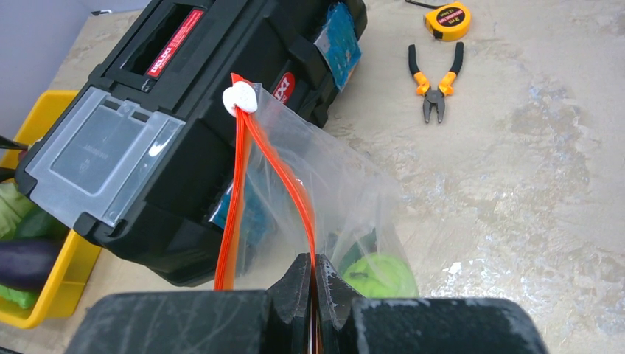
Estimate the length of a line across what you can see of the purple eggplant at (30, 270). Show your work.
True size ≈ 7.2 cm
Endpoints: (30, 239), (30, 290)
Size in the image = 290 - 239 = 51 px
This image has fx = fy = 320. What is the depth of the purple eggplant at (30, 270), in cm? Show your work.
Distance from the camera = focal length × true size / size in the image = 320 × 7.2 / 51 = 45.2 cm
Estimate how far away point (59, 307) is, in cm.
44.8
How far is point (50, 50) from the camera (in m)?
0.734
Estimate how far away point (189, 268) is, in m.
0.307
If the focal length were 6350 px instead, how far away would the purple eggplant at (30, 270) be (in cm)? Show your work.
Distance from the camera = focal length × true size / size in the image = 6350 × 7.2 / 51 = 896.5 cm
